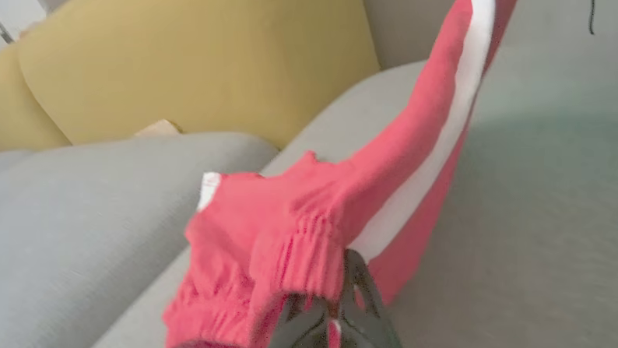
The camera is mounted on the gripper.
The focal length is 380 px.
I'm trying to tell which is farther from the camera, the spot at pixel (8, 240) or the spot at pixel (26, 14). spot at pixel (26, 14)
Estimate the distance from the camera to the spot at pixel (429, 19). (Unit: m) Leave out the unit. 0.813
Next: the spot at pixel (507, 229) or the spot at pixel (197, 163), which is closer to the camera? spot at pixel (507, 229)
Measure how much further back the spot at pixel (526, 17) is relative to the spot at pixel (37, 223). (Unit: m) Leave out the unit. 0.250
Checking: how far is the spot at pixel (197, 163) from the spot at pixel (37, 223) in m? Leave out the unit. 0.294
